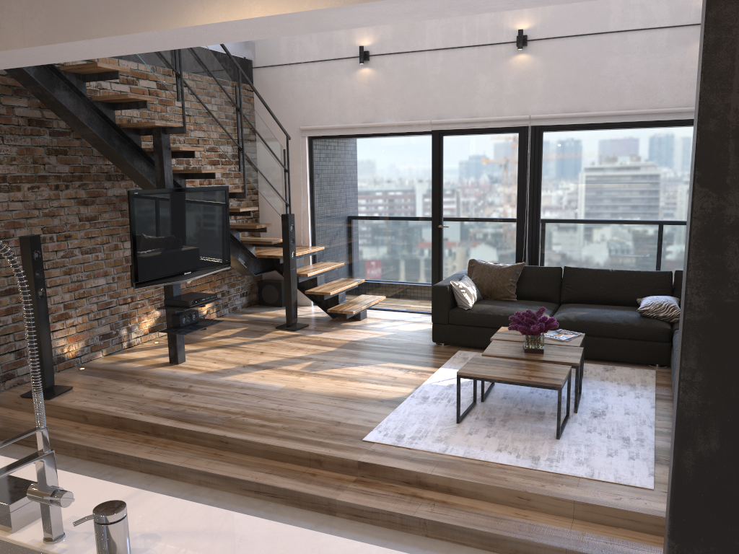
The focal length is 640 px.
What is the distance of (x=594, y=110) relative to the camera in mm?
6212

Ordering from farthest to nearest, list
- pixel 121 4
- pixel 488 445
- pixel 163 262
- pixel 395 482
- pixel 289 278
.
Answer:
pixel 289 278
pixel 163 262
pixel 488 445
pixel 395 482
pixel 121 4

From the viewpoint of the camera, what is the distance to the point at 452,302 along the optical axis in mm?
5999

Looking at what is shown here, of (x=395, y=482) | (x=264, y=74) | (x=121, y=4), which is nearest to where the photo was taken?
(x=121, y=4)

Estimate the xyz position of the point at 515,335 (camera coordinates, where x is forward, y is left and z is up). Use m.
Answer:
(4.94, -1.13, -0.38)

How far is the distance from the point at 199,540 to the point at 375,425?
2581mm

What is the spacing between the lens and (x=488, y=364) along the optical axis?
422cm

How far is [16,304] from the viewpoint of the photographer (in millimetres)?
4984

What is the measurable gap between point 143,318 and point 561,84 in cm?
470

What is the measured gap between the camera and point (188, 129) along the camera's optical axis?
22.0ft

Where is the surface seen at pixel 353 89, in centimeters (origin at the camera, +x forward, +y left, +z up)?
(718, 17, 221)

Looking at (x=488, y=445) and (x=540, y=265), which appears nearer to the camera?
(x=488, y=445)

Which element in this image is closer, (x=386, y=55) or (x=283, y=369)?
(x=283, y=369)

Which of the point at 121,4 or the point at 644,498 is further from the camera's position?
the point at 644,498

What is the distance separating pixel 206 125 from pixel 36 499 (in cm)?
432

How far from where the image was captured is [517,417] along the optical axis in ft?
13.9

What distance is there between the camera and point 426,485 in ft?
11.5

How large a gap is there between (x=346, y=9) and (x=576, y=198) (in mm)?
4666

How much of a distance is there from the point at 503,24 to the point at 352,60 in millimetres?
1694

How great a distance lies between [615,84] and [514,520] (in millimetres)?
4544

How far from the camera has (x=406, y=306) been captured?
7.45 meters

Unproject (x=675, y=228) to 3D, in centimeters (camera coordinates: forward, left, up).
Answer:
(618, -295, 57)

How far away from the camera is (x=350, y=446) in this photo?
385 cm
